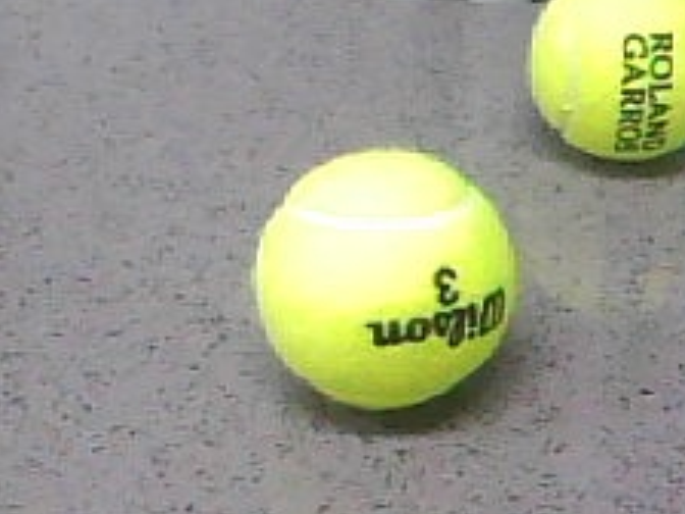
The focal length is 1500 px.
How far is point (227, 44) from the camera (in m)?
0.596
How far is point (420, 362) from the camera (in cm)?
37.2
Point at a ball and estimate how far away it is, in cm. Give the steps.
Pixel: (383, 267)
Edges: (255, 279), (515, 279)
Apparent size = 515 - 255 = 260 px
Real size ≈ 6.6 cm
Depth = focal length · real size / apparent size = 1500 · 6.6 / 260 = 38.1 cm
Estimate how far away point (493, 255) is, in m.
0.379
